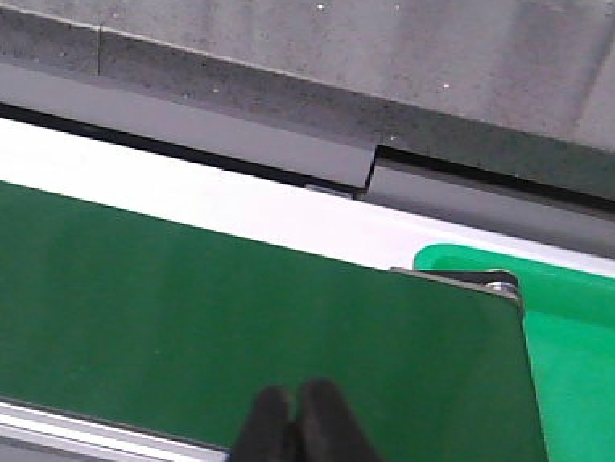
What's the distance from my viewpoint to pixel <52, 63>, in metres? Looks like 0.602 m.
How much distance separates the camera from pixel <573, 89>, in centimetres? It's roughly 67.6 cm from the lens.
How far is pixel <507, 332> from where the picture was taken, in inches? Pixel <507, 332> sits about 16.9 in away.
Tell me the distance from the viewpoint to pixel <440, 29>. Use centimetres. Roughly 73.8 cm.
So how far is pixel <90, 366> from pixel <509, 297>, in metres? The distance is about 0.237 m.
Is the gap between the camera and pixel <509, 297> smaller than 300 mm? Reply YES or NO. NO
